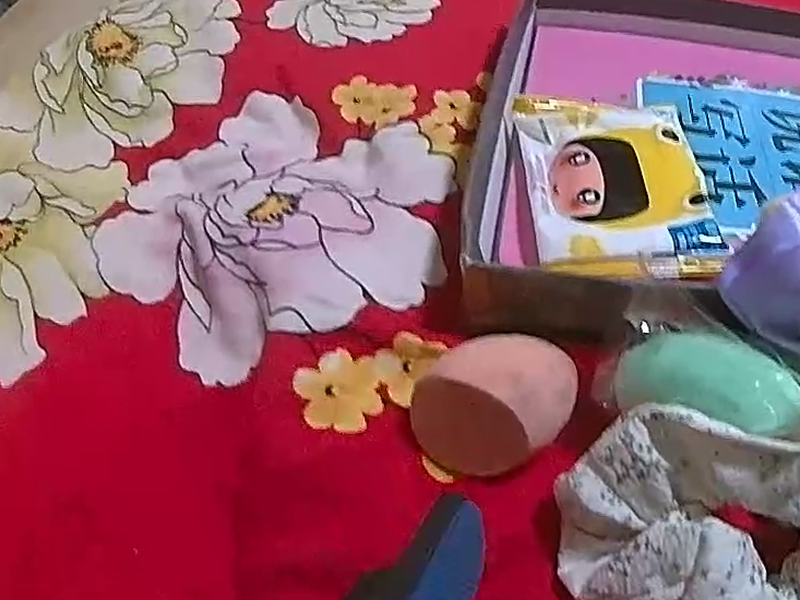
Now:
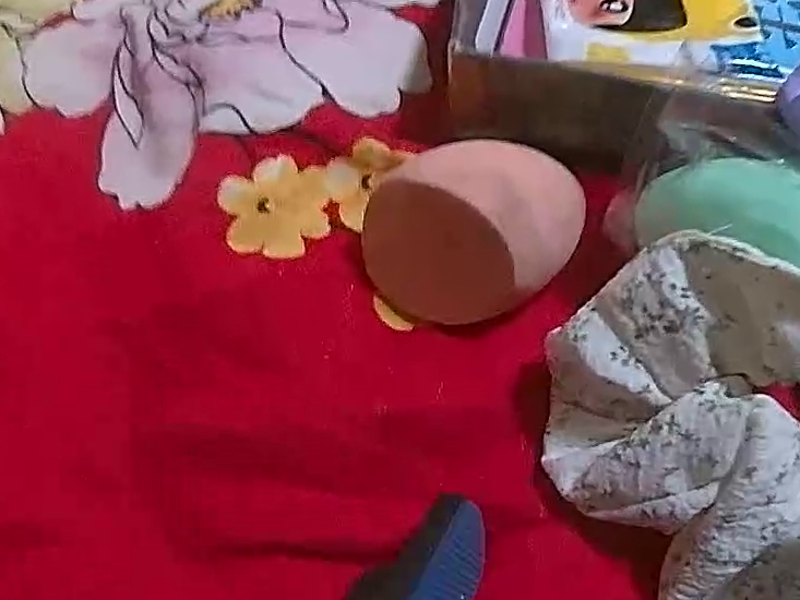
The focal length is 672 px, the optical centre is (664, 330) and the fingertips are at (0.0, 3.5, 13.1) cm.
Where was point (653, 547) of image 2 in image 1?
out of view
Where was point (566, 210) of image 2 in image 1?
[563, 384]
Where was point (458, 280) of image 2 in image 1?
[486, 446]
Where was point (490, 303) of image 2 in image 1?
[511, 459]
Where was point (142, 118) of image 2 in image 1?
[210, 307]
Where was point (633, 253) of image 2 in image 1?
[613, 417]
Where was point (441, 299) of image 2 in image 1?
[474, 458]
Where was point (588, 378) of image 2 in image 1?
[586, 512]
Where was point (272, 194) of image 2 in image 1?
[335, 382]
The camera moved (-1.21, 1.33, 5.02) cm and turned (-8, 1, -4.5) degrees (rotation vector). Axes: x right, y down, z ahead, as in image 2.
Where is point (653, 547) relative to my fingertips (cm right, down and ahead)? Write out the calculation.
In image 1: out of view, so can't triangulate
Depth by eye ≈ 13.9 cm
Right of the camera = (x - centre x) · depth / focal length = (653 - 664) · 13.9 / 672 = -0.2 cm
Down from the camera = (y - centre y) · depth / focal length = (547 - 330) · 13.9 / 672 = 4.5 cm
Offset = (right, down, depth) - fingertips = (-0.2, 4.5, 13.9) - (0.0, 3.5, 13.1) = (-0.2, 1.0, 0.8) cm
Between the fingers? maybe
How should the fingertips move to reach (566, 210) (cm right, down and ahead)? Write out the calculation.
In image 1: (563, 384)
Lens distortion: small
Without the rotation = (563, 384) rotated by (8, -1, 4.5) degrees = (551, 282)
Disparity in y = 282 - 210 = 72 px
Pixels from centre = 282 - 330 = -48 px
Depth = (focal length · move down - pixels from centre · move ahead) / disparity = (672 · 1.33 - (-48) · 5.02) / 72 = (893.76 - (-240.96)) / 72 = 1134.72 / 72 = 15.8 cm
Right of the camera = (x - centre x) · depth / focal length = (566 - 664) · 15.8 / 672 = -2.3 cm
Down from the camera = (y - centre y) · depth / focal length = (210 - 330) · 15.8 / 672 = -2.8 cm
Offset = (right, down, depth) - fingertips = (-2.3, -2.8, 15.8) - (0.0, 3.5, 13.1) = (-2.3, -6.3, 2.7) cm
Between the fingers? no
